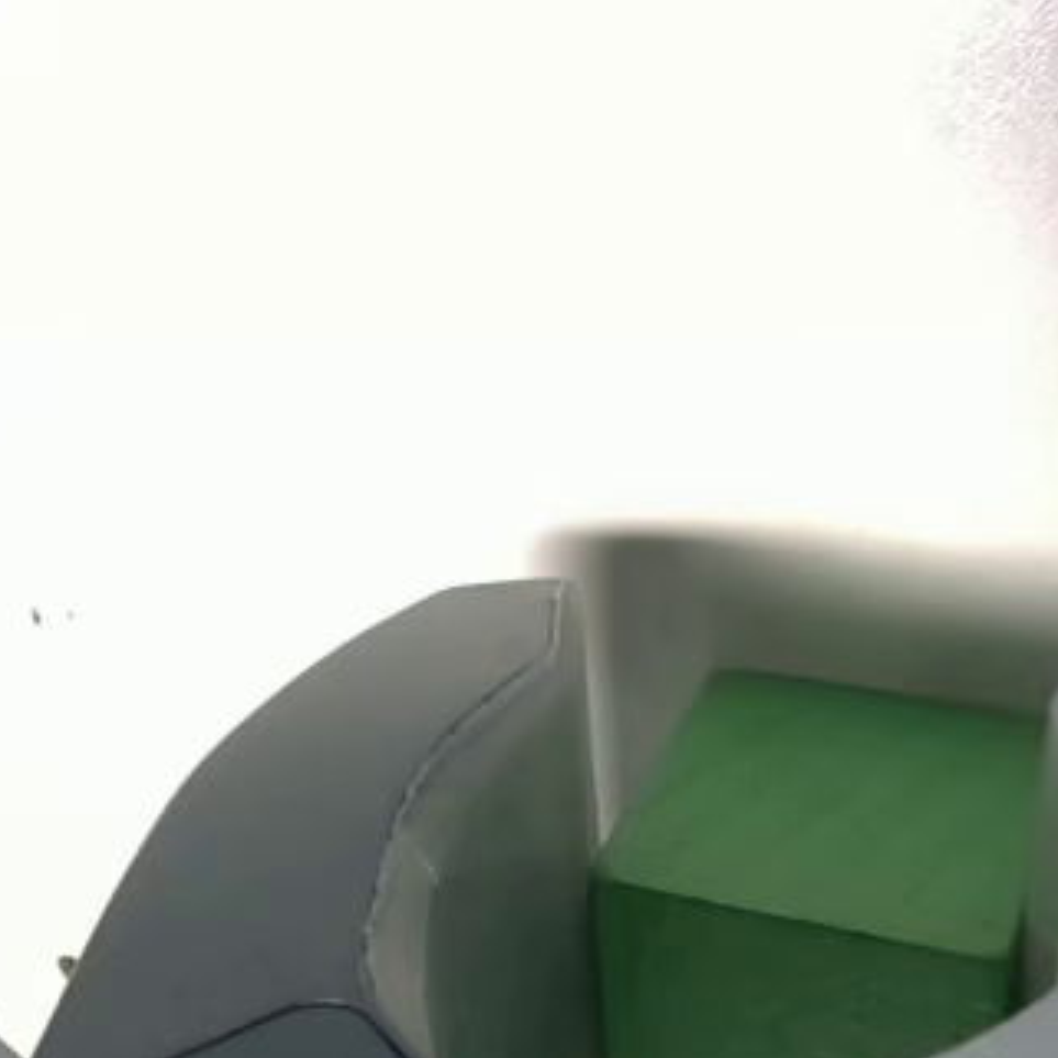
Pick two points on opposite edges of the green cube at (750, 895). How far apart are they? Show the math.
Actual size: about 3.8 cm
Opposite edges: (596, 878), (1019, 925)
Apparent size = sqrt((1019 - 596)^2 + (925 - 878)^2) = 426 px
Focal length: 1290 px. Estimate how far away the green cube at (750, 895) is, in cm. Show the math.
Depth = focal length * actual size / apparent size = 1290 * 3.8 / 426 = 11.5 cm
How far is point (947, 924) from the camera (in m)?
0.11
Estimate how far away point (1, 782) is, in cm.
23.0
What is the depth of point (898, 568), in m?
0.14
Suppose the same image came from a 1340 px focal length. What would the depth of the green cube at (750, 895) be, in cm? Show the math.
Depth = focal length * actual size / apparent size = 1340 * 3.8 / 426 = 12.0 cm
